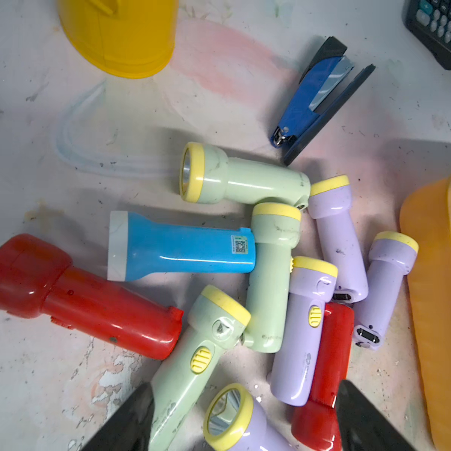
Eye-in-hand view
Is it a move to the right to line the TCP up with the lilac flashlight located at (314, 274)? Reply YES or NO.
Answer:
YES
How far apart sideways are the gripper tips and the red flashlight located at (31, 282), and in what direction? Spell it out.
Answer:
thirteen centimetres left
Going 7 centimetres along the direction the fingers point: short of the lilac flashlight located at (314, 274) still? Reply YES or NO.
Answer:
YES
